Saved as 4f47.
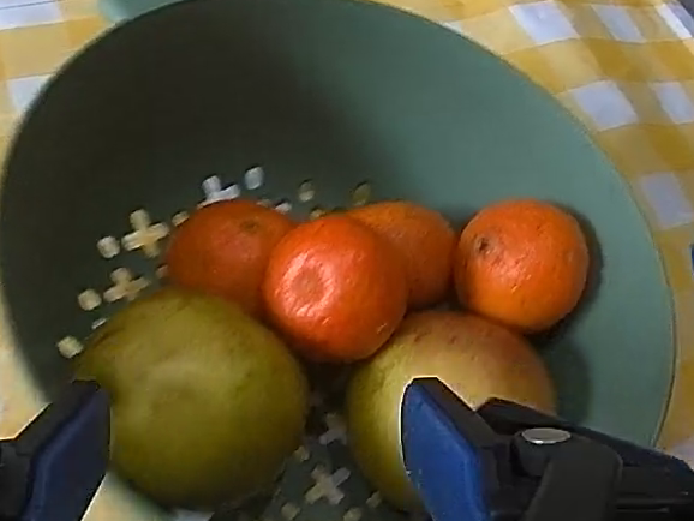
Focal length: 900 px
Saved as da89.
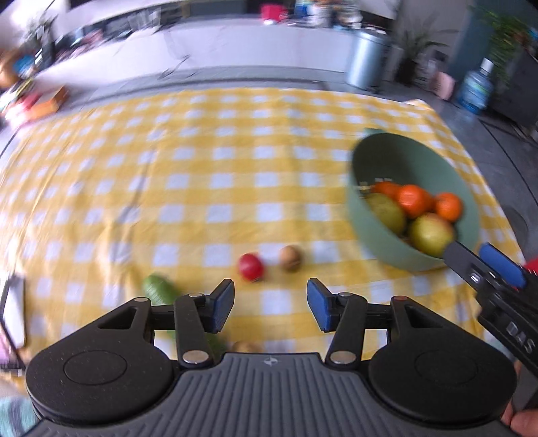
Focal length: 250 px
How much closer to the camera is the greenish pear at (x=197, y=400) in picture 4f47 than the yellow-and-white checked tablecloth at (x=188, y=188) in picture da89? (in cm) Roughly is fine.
11

